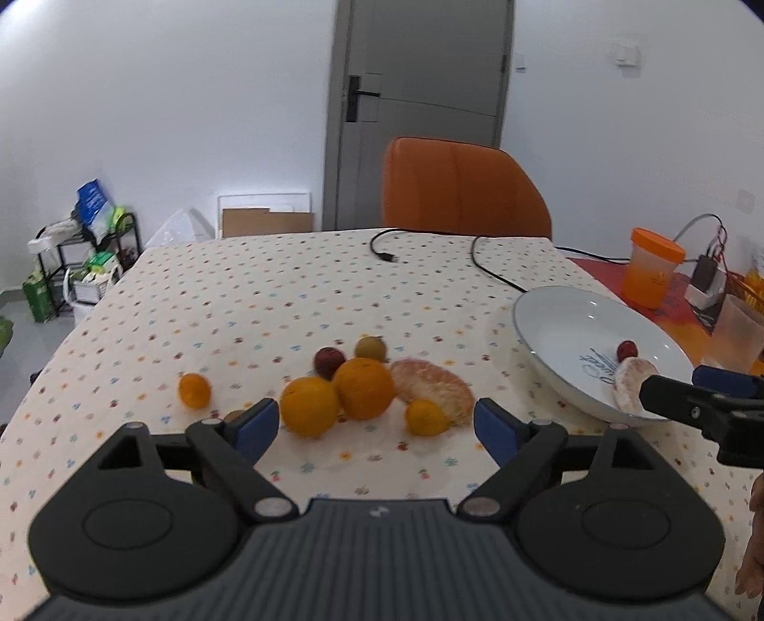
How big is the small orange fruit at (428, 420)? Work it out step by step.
True span ~ 2.4 cm
Edge pixels: (428, 400), (428, 437)
Apparent span = 437 - 400 = 37 px
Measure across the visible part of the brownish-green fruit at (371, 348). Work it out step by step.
True span ~ 2.5 cm
Edge pixels: (355, 345), (387, 351)
Apparent span = sqrt((387 - 355)**2 + (351 - 345)**2) = 33 px
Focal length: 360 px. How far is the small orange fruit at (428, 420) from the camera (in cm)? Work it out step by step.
Depth = focal length * true span / apparent span = 360 * 2.4 / 37 = 23.4 cm
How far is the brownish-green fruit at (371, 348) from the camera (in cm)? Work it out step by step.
Depth = focal length * true span / apparent span = 360 * 2.5 / 33 = 27.3 cm
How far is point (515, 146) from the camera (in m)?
1.510
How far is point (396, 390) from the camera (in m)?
0.235
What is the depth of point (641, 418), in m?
0.199
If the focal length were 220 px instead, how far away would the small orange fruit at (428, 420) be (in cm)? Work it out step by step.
Depth = focal length * true span / apparent span = 220 * 2.4 / 37 = 14.3 cm
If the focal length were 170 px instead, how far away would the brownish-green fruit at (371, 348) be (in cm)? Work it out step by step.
Depth = focal length * true span / apparent span = 170 * 2.5 / 33 = 12.9 cm
